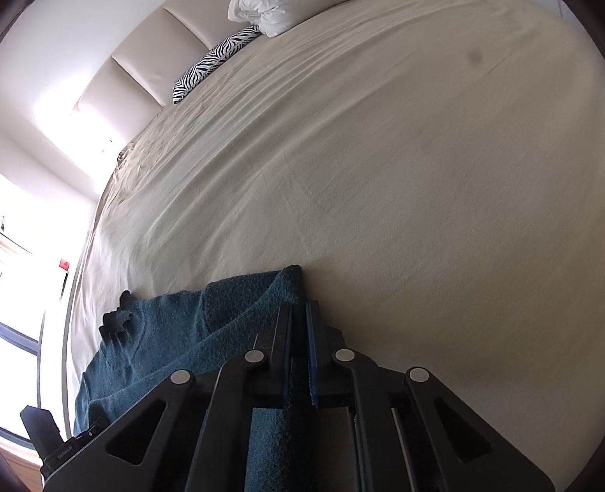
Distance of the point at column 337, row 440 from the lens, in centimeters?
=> 9.1 cm
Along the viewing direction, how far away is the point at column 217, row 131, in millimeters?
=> 329 mm
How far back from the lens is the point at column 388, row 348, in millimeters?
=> 104 mm
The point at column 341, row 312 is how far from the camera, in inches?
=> 4.9 in
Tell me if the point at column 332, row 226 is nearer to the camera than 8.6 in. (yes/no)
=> yes
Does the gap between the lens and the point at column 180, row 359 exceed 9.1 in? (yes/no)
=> no
